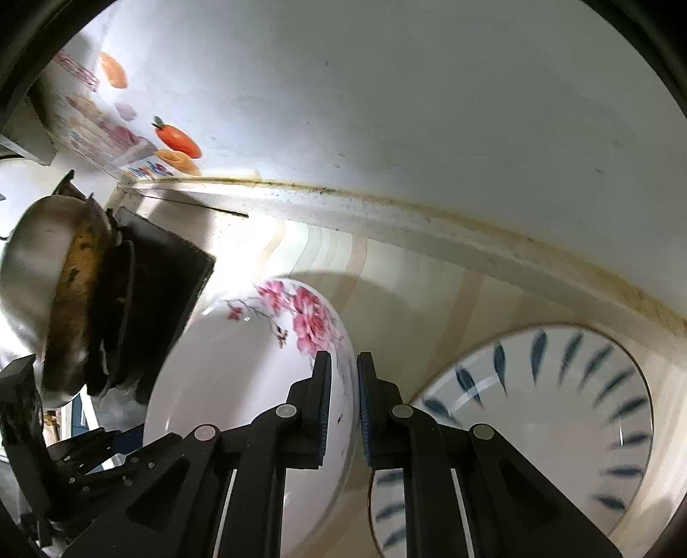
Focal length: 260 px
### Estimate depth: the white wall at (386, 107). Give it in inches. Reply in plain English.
The range from the camera to the white wall at (386, 107) is 3.6 in.

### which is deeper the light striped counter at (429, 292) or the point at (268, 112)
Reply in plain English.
As for the light striped counter at (429, 292) and the point at (268, 112), the farther away is the light striped counter at (429, 292).

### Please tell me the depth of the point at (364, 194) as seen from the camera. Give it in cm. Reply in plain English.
In camera coordinates, the point at (364, 194) has a depth of 16.5 cm.

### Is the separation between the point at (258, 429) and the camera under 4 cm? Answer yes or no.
No

